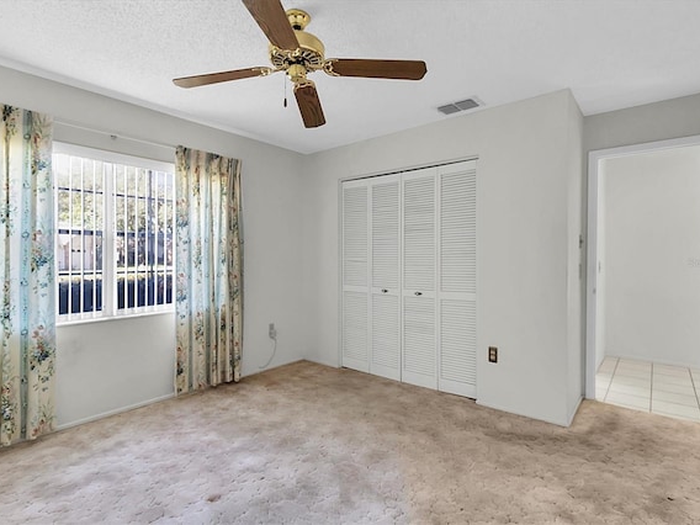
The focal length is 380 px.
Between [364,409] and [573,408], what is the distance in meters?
1.64

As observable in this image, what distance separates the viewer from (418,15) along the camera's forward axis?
76.9 inches

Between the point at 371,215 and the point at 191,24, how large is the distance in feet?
8.10

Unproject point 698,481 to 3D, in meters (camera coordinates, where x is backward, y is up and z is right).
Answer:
(-2.19, -1.21, 1.92)

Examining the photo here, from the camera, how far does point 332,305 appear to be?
14.6 feet

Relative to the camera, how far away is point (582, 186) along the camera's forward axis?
335 centimetres

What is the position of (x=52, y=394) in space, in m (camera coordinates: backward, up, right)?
(-2.58, -0.91, -2.05)

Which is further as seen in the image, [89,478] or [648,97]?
[648,97]

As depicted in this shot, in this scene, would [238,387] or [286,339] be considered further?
[286,339]

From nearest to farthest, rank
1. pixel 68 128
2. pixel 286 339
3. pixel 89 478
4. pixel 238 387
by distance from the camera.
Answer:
pixel 89 478, pixel 68 128, pixel 238 387, pixel 286 339

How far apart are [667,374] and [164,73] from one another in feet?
17.8

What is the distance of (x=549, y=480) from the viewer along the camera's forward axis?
2.17 m

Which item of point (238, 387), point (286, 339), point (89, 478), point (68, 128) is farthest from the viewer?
point (286, 339)

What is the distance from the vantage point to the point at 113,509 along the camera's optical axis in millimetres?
1862

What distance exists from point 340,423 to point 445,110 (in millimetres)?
2658

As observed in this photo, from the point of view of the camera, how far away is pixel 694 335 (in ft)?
14.2

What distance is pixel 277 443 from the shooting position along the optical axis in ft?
8.36

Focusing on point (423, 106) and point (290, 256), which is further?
point (290, 256)

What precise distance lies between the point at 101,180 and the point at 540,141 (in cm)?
339

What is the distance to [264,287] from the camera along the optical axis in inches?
164

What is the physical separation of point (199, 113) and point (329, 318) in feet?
8.25

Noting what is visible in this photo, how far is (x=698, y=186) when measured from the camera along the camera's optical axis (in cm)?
431

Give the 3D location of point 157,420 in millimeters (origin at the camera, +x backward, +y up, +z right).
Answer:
(-2865, -1200, -1462)
